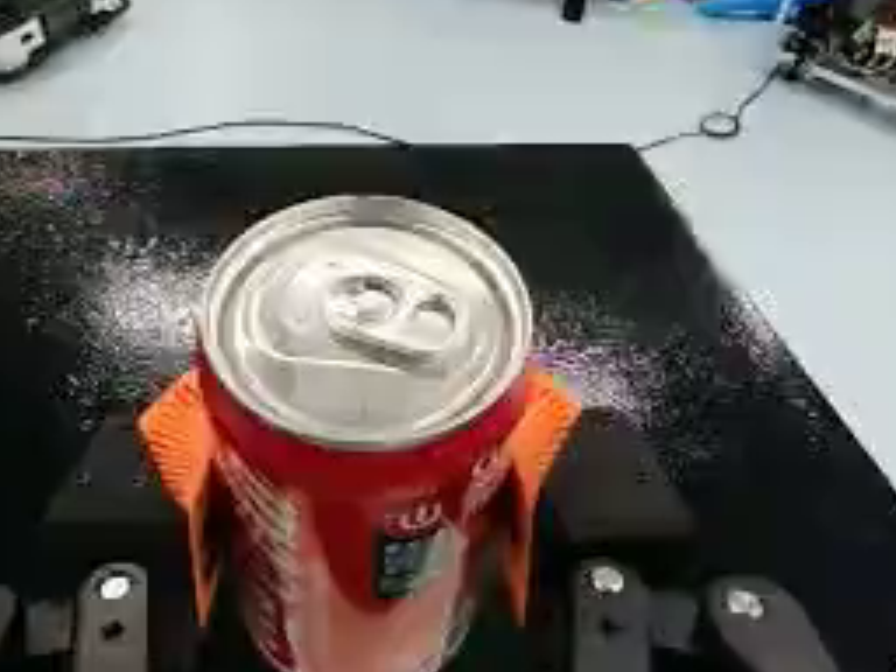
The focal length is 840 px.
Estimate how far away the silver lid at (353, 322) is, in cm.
13.9
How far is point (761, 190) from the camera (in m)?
2.110
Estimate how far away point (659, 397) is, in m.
0.366
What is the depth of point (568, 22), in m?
2.822
